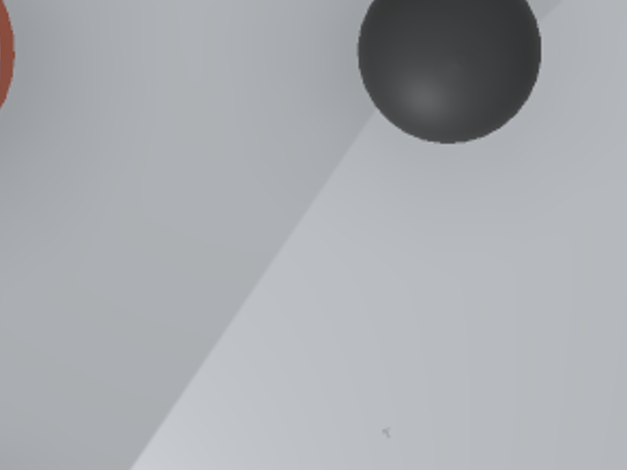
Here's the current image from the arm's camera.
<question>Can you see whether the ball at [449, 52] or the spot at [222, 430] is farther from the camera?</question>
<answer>spot at [222, 430]</answer>
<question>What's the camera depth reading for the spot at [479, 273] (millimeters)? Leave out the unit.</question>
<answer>313</answer>
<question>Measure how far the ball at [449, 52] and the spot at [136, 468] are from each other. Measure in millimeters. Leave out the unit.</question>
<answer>142</answer>
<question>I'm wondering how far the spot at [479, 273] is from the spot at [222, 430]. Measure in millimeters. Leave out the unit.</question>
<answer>79</answer>
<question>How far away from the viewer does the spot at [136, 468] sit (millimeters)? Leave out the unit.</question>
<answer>323</answer>
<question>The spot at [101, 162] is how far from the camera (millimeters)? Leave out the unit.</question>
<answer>304</answer>
